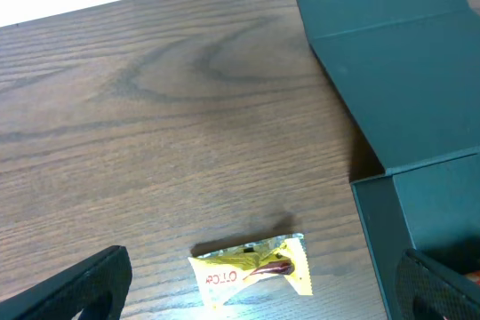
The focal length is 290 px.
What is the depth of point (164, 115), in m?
0.30
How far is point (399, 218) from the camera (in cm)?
22.9
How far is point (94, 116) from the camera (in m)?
0.30
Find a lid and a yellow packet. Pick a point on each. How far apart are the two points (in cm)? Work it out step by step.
Lid: pixel (439, 83), depth: about 27.1 cm
Yellow packet: pixel (234, 267), depth: about 25.1 cm
Gap in the image plane: about 25.4 cm
Depth gap = 27.1 - 25.1 = 2.0 cm
Straight-line distance = sqrt(gap in the image plane^2 + depth gap^2) = sqrt(25.4^2 + 2.0^2) = 25.5 cm
